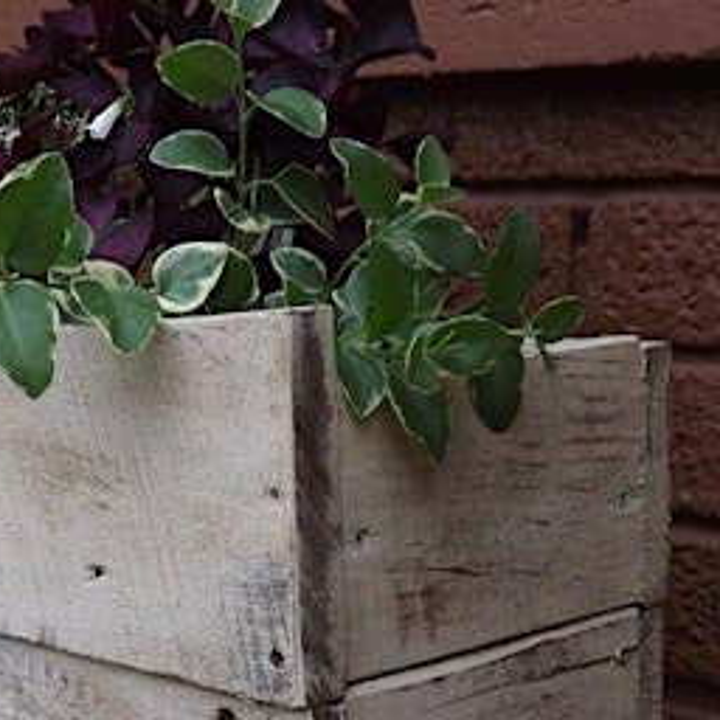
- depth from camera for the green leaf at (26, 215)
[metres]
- About 1.24 m
